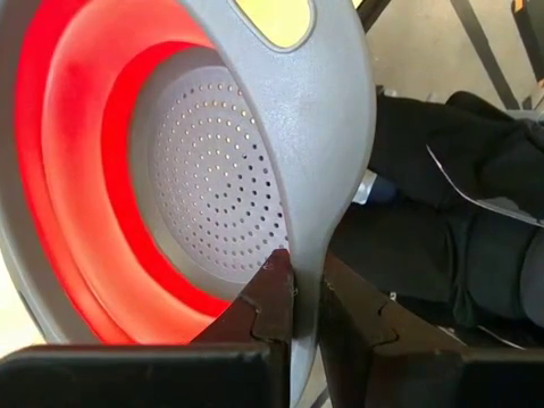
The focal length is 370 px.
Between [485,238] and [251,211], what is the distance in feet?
2.481

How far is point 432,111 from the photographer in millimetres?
792

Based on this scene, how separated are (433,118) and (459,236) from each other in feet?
0.847

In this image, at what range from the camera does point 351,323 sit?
65 millimetres

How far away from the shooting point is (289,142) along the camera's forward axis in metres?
0.085

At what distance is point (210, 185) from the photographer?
0.164 m

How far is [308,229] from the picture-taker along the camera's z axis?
0.087 metres

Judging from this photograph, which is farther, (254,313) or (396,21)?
(396,21)

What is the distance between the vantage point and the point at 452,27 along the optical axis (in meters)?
1.395

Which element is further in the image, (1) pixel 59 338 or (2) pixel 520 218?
(2) pixel 520 218

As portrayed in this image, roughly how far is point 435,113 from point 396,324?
823mm

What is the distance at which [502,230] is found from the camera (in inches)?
29.02

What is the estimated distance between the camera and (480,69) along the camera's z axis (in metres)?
1.551

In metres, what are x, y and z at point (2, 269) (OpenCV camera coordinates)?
(-0.199, 0.049, 0.265)

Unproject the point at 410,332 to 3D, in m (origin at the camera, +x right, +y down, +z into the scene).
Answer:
(0.023, 0.021, 0.061)

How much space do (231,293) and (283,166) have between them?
4.11 inches

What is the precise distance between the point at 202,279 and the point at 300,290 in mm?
102

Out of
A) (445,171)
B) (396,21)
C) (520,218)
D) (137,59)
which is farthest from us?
(396,21)

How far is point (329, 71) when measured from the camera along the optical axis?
80 millimetres

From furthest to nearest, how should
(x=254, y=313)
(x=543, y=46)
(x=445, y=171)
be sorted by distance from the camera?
(x=543, y=46) → (x=445, y=171) → (x=254, y=313)

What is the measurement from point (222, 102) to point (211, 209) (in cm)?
4.8

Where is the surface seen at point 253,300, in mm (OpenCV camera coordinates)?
(-4, 19, 72)

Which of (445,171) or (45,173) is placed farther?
(445,171)
